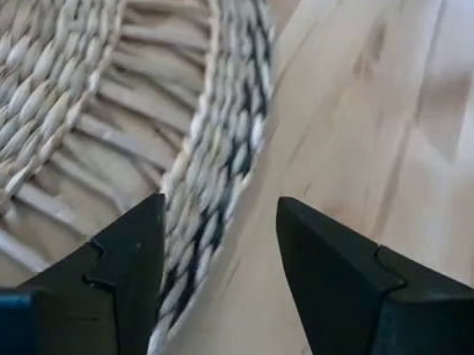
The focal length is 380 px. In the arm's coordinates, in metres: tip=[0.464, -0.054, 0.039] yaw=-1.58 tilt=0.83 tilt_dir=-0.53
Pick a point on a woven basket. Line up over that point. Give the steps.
Woven basket: pixel (46, 89)
Spot straight below the gripper: (195, 225)
Offset right in the picture: about -0.052 m
Offset up in the picture: about 0.039 m
Picture right, in the arm's axes = (cos(yaw), sin(yaw)) = (cos(-1.58), sin(-1.58)) = (-0.009, -1.000)
Picture up, in the arm's axes = (-sin(yaw), cos(yaw)) = (1.000, -0.009)
Move = offset right * picture right + offset up * picture up = -0.052 * (-0.009, -1.000) + 0.039 * (1.000, -0.009) = (0.039, 0.052) m
Goal = tip + move = (0.464, -0.054) + (0.039, 0.052) = (0.503, -0.002) m
Length of the move = sqrt(0.039^2 + 0.052^2) = 0.065 m
Lined up before the move (within 0.02 m)? 0.065 >= 0.02, so no
